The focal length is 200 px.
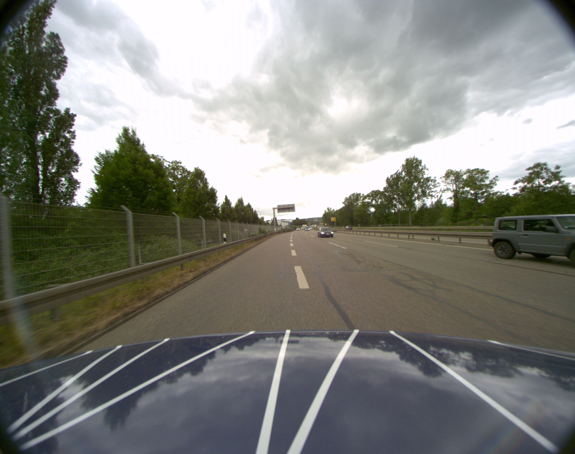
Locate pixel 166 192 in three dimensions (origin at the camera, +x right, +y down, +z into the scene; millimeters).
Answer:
(-6107, -1809, 10051)

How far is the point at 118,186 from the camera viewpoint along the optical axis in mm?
8376

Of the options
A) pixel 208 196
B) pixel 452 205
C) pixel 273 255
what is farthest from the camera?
pixel 452 205

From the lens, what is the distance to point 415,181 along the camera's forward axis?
5252cm

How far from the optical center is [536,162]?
29.5m

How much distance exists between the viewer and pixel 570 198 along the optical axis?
26997 millimetres

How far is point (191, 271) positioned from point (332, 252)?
7573mm

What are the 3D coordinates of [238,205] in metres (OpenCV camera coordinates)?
(-8.21, -3.96, 33.22)

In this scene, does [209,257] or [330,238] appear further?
[330,238]

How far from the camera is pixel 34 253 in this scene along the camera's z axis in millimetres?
13067

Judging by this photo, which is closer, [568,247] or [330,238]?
[568,247]

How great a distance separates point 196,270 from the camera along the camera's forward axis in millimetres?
7714

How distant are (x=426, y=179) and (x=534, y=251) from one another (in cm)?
6060

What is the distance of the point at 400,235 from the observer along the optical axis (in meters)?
24.7

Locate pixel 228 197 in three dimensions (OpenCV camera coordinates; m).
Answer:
(-7.77, -4.08, 25.99)

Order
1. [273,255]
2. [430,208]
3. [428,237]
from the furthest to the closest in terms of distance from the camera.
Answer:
[430,208] > [428,237] > [273,255]

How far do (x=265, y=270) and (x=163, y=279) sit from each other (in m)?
3.48

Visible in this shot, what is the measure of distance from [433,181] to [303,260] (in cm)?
6007

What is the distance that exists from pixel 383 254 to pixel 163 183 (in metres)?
11.7

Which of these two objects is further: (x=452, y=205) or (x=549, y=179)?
(x=452, y=205)

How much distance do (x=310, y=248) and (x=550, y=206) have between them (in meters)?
39.9

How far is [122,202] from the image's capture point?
9.61 metres

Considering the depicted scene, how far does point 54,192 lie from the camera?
59.0 ft
